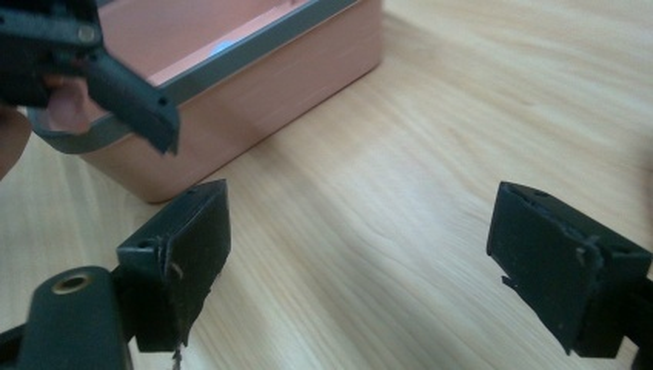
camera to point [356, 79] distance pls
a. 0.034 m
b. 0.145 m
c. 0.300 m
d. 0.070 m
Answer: c. 0.300 m
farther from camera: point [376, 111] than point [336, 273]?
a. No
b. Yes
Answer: b. Yes
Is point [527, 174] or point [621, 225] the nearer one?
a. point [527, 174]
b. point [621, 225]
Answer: b. point [621, 225]
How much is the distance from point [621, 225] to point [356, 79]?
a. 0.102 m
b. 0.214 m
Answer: b. 0.214 m
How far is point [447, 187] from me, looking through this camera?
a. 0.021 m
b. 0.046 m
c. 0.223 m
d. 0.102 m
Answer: c. 0.223 m
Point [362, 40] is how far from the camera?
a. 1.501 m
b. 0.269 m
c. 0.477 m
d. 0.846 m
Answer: b. 0.269 m
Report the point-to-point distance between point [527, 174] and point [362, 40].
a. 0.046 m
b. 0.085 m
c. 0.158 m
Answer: c. 0.158 m
